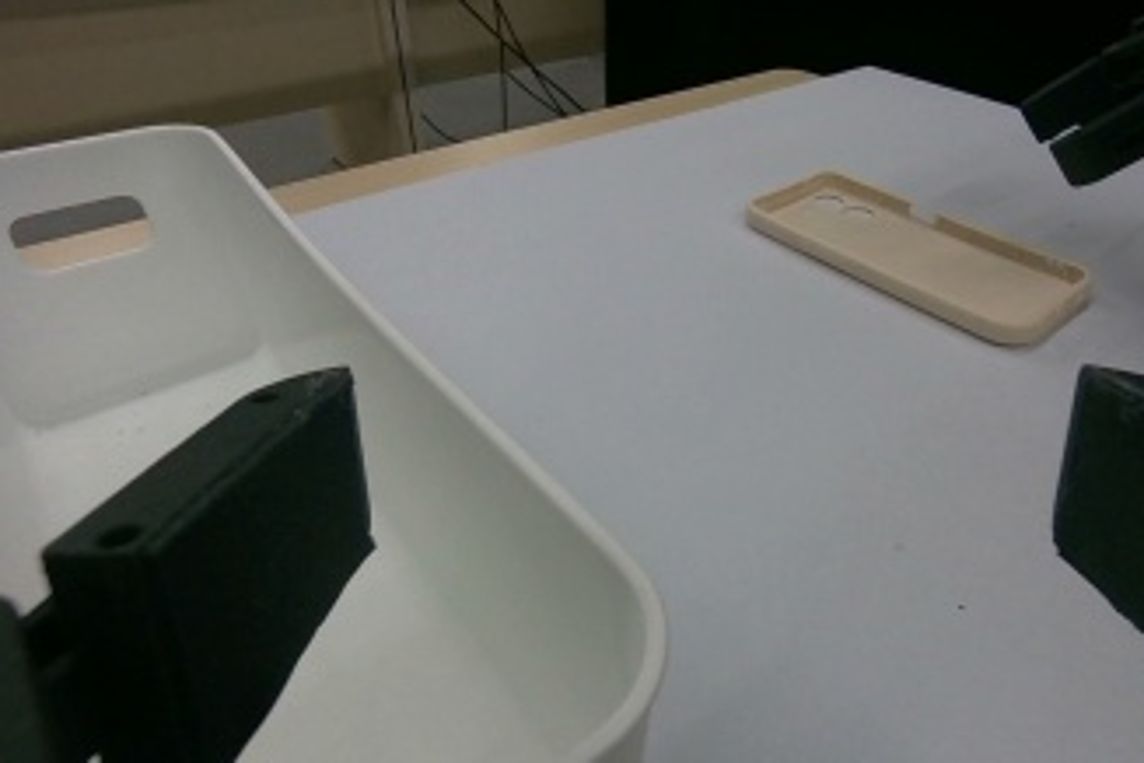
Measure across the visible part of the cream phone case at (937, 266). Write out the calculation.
True size ≈ 17.3 cm
Edge pixels: (760, 199), (1067, 315)
Apparent size = √((1067 − 760)² + (315 − 199)²) = 328 px
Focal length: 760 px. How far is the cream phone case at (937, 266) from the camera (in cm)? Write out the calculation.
Distance from the camera = focal length × true size / apparent size = 760 × 17.3 / 328 = 40.1 cm
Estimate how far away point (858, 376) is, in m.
0.32
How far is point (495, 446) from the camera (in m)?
0.14
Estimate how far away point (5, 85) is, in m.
1.22
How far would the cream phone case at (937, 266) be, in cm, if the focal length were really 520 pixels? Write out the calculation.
Distance from the camera = focal length × true size / apparent size = 520 × 17.3 / 328 = 27.4 cm
